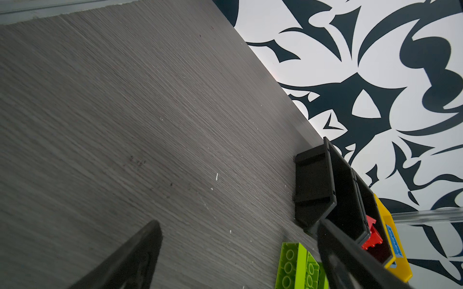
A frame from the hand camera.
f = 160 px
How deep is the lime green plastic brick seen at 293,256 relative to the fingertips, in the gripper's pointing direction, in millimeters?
74 millimeters from the fingertips.
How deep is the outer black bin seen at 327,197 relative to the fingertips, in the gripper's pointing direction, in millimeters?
136 millimeters from the fingertips.
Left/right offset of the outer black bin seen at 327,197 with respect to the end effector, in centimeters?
Something like 15.1 centimeters to the right.
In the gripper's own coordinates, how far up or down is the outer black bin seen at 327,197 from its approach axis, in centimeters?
It's 11.4 centimeters down.
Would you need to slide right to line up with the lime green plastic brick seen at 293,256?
yes
